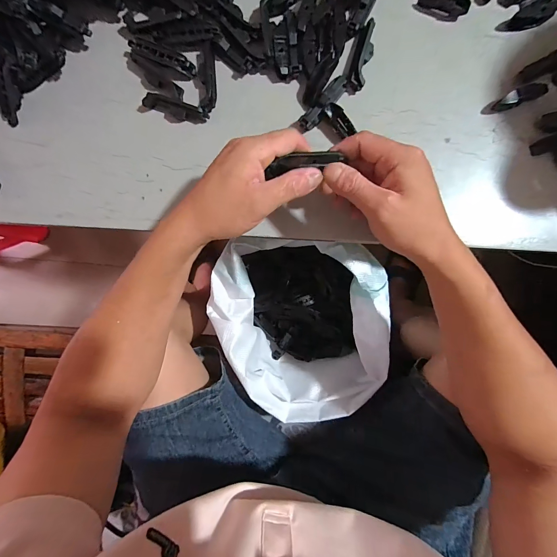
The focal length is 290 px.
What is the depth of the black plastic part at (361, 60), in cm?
31.6
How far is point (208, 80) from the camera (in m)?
0.321
